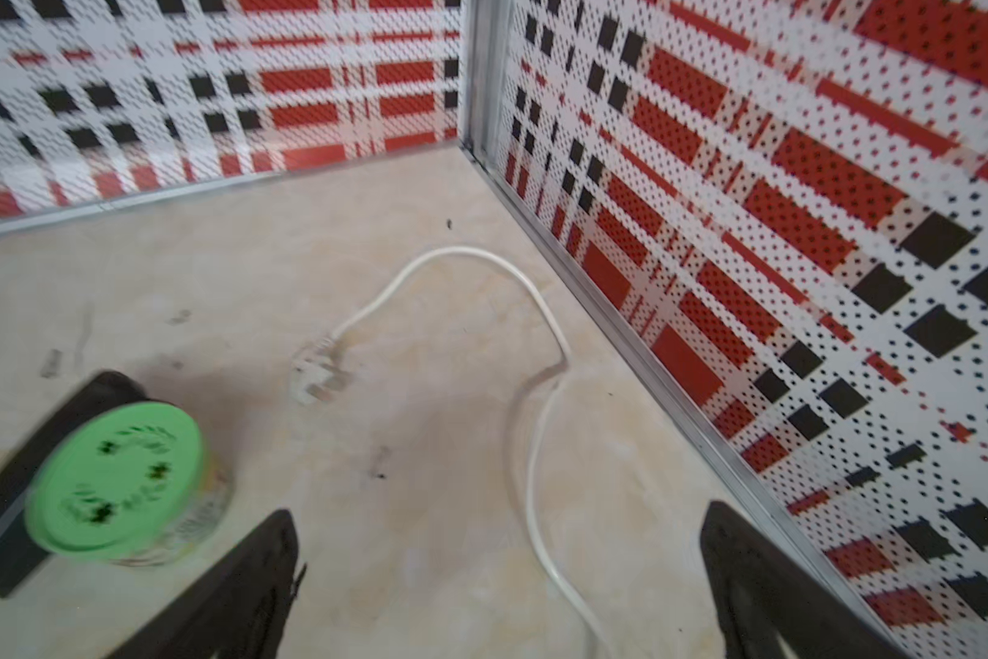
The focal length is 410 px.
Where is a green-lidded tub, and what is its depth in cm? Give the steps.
Location: (130, 490)
Endpoints: (81, 426), (163, 563)
Span in pixels = sqrt((163 - 81)^2 + (563 - 426)^2) = 160 px
Actual span: about 7.6 cm
Depth = focal length * actual span / span in pixels = 410 * 7.6 / 160 = 19.5 cm
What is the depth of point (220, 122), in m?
0.423
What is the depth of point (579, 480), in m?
0.270
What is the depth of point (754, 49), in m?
0.248
